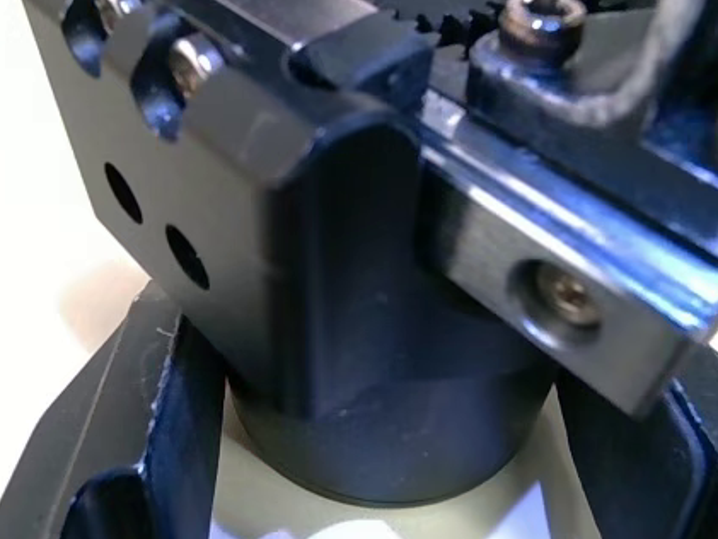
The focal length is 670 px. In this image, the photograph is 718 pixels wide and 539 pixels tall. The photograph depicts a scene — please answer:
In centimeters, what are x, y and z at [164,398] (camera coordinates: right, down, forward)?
(-1.8, 1.2, 6.2)

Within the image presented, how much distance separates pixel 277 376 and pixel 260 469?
44mm

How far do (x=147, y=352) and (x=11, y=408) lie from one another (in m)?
0.042

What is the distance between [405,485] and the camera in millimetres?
78

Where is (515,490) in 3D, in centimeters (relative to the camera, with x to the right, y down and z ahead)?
(2.1, 2.9, 9.1)

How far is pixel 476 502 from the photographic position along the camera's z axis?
90 mm

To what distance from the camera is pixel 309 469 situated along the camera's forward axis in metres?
0.080

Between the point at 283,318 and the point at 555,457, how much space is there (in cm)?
5.9

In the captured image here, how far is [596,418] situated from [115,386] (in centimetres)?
5.2

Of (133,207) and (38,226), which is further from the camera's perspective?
(38,226)

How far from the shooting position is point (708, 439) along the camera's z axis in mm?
61

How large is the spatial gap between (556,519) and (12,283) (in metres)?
0.090

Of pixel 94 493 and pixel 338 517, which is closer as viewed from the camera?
pixel 94 493

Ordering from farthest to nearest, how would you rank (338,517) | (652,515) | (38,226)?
(38,226), (338,517), (652,515)

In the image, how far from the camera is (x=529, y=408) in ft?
0.252

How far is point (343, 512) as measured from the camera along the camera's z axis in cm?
8.9

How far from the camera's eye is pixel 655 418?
67 mm

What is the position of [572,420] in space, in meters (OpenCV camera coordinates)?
(0.025, 0.018, 0.083)

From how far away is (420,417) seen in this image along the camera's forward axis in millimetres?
70

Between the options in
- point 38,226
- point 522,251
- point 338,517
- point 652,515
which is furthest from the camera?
point 38,226

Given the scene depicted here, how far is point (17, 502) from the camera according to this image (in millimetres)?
56

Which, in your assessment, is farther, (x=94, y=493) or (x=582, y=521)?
(x=582, y=521)
